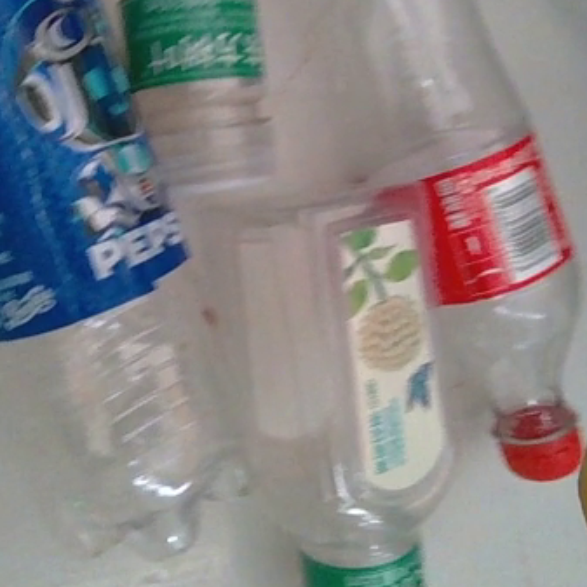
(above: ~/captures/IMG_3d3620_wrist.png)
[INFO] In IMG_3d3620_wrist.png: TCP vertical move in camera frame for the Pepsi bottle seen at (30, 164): up
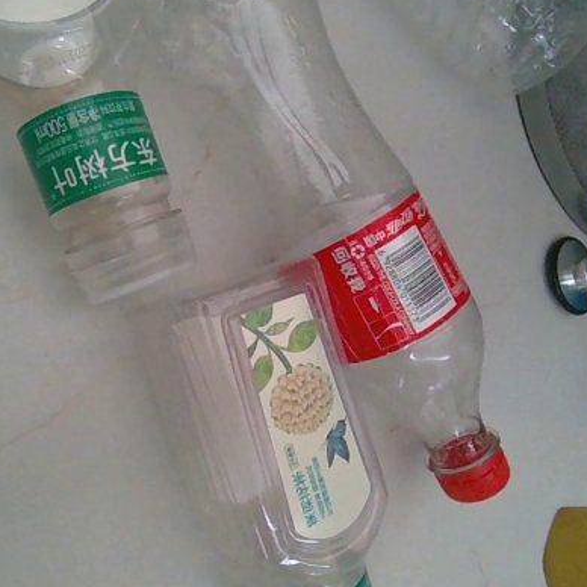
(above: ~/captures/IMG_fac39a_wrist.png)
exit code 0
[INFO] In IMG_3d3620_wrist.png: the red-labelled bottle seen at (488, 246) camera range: 22.0 cm
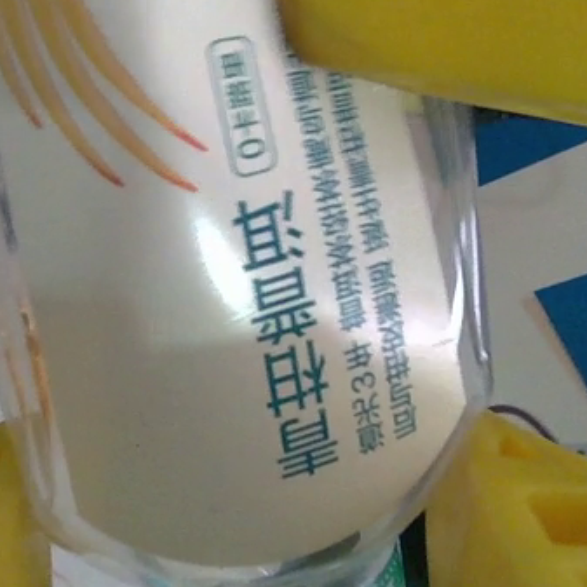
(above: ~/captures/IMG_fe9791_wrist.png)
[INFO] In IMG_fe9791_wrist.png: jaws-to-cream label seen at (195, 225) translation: left 0.5 cm, then up 4.2 cm, then back 1.2 cm
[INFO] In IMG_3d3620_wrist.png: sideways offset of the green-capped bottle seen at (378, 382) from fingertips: right 4.0 cm
